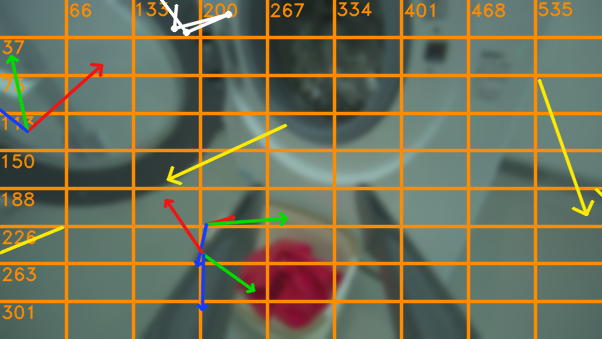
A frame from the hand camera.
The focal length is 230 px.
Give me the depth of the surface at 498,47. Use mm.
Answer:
204 millimetres
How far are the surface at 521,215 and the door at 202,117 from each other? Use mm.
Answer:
828 millimetres
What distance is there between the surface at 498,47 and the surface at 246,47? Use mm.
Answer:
387 millimetres
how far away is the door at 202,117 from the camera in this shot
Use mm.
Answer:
470 millimetres
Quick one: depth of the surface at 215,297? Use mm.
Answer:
61 millimetres
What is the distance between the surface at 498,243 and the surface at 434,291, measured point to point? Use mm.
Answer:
645 millimetres
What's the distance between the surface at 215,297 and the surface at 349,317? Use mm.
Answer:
455 millimetres
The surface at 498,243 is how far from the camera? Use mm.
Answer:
527 millimetres
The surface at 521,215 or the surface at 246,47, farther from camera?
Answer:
the surface at 521,215
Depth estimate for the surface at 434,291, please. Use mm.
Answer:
63 millimetres
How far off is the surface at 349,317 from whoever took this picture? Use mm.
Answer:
440 millimetres
